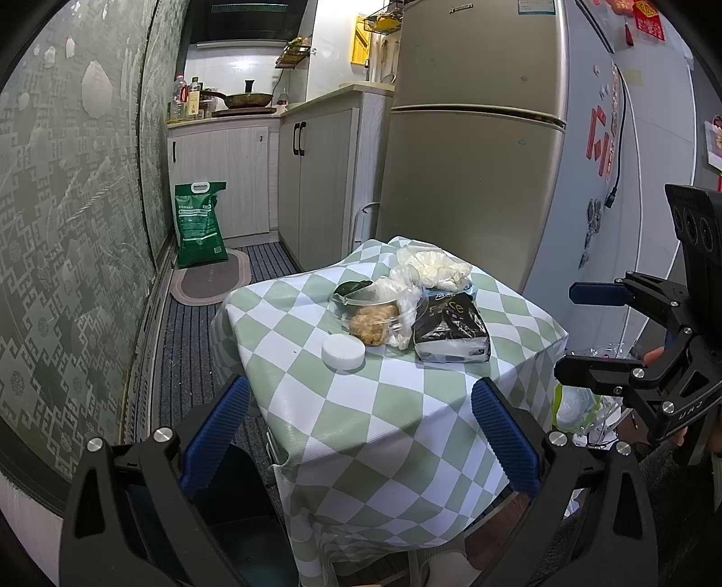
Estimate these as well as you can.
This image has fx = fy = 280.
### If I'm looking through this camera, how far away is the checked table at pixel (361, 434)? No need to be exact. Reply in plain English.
0.14 m.

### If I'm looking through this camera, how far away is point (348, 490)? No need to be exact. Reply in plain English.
0.14 m.

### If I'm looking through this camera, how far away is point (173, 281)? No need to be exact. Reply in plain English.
1.06 m.

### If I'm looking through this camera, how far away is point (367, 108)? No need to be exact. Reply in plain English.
0.54 m.

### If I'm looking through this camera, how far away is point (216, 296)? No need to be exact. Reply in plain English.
1.02 m.

